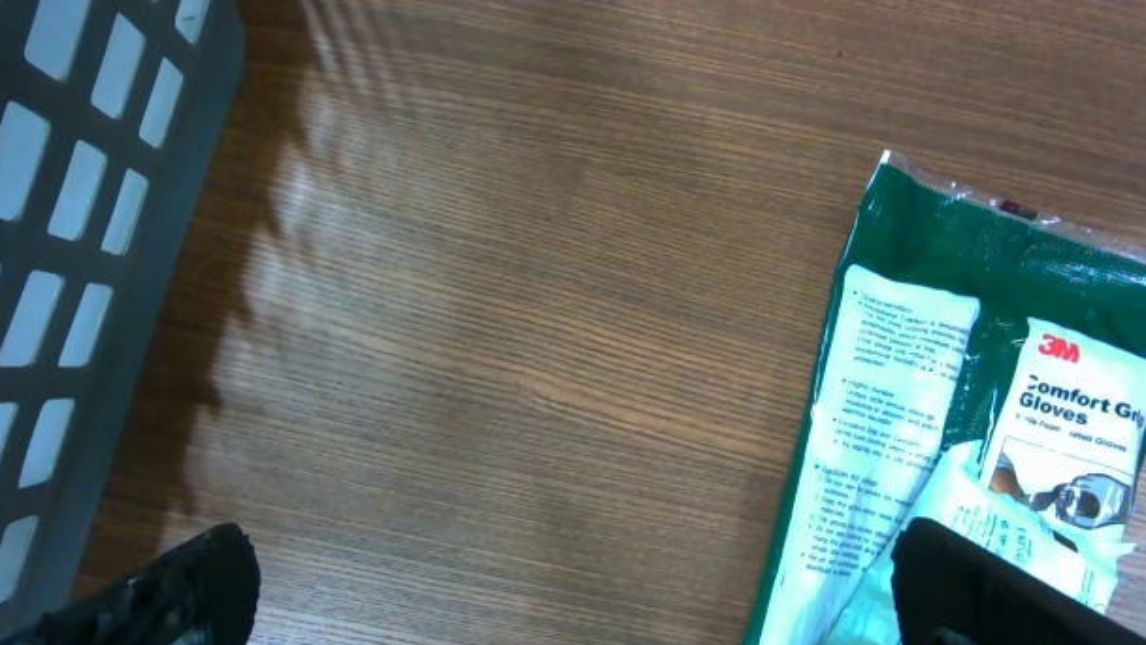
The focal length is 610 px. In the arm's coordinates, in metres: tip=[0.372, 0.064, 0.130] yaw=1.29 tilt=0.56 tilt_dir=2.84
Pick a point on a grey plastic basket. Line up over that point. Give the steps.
Grey plastic basket: at (104, 74)
Where the gripper would land: (568, 466)
Gap right in the picture: about -0.128 m
Gap up in the picture: about 0.112 m
Picture right, in the arm's axes = (cos(yaw), sin(yaw)) = (cos(1.29), sin(1.29)) = (0.277, 0.961)
Picture up, in the arm's axes = (-sin(yaw), cos(yaw)) = (-0.961, 0.277)
Move = gap right * picture right + gap up * picture up = -0.128 * (0.277, 0.961) + 0.112 * (-0.961, 0.277) = (-0.143, -0.092) m
New position = tip + move = (0.372, 0.064) + (-0.143, -0.092) = (0.229, -0.028) m
Length of the move = sqrt((-0.143)^2 + (-0.092)^2) = 0.170 m
Lined up before the move (within 0.02 m)? 0.170 >= 0.02, so no
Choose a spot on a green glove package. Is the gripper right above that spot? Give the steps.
Green glove package: at (996, 351)
Where the gripper would land: (568, 466)
Gap right in the picture: about 0.162 m
Gap up in the picture: about 0.045 m
Picture right, in the arm's axes = (cos(yaw), sin(yaw)) = (cos(1.29), sin(1.29)) = (0.277, 0.961)
Picture up, in the arm's axes = (-sin(yaw), cos(yaw)) = (-0.961, 0.277)
Move = gap right * picture right + gap up * picture up = 0.162 * (0.277, 0.961) + 0.045 * (-0.961, 0.277) = (0.002, 0.168) m
New position = tip + move = (0.372, 0.064) + (0.002, 0.168) = (0.374, 0.232) m
Length of the move = sqrt(0.002^2 + 0.168^2) = 0.168 m
Lined up (within 0.02 m)? 0.168 >= 0.02, so no
